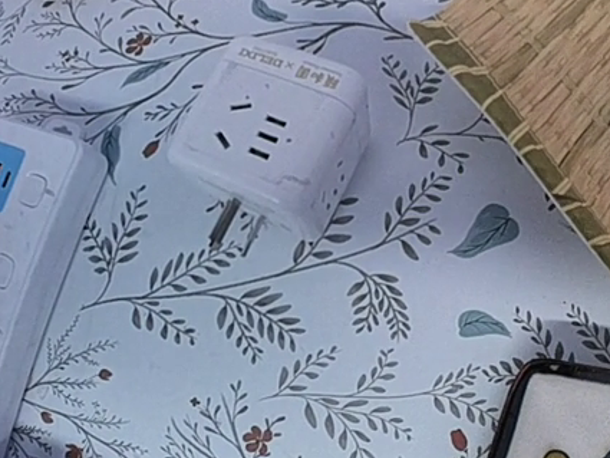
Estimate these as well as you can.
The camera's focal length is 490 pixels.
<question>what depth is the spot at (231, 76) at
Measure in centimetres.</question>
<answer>It's about 16.9 cm away.</answer>
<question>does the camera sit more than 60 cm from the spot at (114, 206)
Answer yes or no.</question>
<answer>no</answer>
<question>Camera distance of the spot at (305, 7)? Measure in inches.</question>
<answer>Estimated at 9.4 in.</answer>
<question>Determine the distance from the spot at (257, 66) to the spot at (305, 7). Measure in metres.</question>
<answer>roughly 0.092 m</answer>
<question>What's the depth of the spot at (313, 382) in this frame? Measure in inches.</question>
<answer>Estimated at 7.8 in.</answer>
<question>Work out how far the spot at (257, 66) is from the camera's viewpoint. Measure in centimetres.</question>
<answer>Roughly 16.8 cm.</answer>
